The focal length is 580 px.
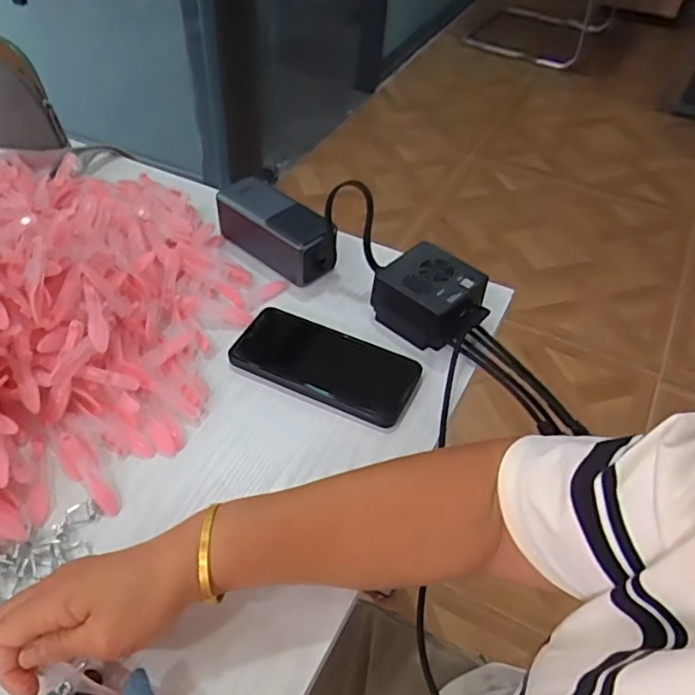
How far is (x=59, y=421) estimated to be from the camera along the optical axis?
0.444 m

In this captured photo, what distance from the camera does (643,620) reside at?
0.271m

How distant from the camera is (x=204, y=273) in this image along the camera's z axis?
56.4 centimetres

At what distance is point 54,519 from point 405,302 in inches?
13.22

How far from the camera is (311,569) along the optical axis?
33.1 cm

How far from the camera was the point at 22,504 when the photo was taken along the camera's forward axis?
38.8 cm

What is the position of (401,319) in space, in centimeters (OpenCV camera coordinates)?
(4.7, -2.3, 53.7)

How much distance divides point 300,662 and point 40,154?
2.051ft

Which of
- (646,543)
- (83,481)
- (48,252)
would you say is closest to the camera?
(646,543)

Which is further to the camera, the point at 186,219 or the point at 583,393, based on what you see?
the point at 583,393

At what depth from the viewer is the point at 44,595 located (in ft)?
0.943

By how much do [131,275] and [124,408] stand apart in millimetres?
139

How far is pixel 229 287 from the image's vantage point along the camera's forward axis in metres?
0.558

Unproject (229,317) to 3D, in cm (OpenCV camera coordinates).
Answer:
(-11.2, -2.6, 54.3)

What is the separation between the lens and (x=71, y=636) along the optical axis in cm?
28.9

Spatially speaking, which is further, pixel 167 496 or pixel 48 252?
pixel 48 252

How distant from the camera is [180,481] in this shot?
422mm

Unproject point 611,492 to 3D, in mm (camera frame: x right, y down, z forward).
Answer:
(128, 72, 285)

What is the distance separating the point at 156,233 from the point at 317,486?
0.358m

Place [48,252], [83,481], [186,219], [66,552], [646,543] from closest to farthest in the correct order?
1. [646,543]
2. [66,552]
3. [83,481]
4. [48,252]
5. [186,219]

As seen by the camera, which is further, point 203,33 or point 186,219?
point 203,33

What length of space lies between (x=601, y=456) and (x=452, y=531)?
0.304 ft

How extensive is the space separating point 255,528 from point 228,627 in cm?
8.3
